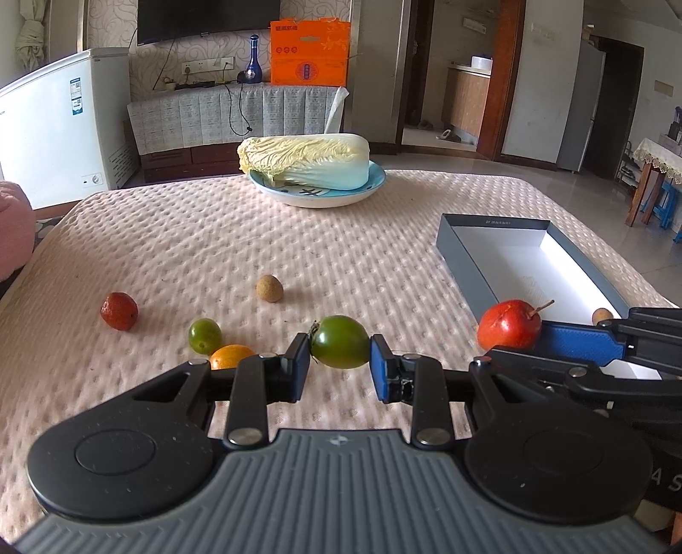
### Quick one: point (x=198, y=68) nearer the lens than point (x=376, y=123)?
yes

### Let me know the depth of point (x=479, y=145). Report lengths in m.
roughly 2.53 m

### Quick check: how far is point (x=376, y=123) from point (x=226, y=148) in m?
roughly 1.04 m

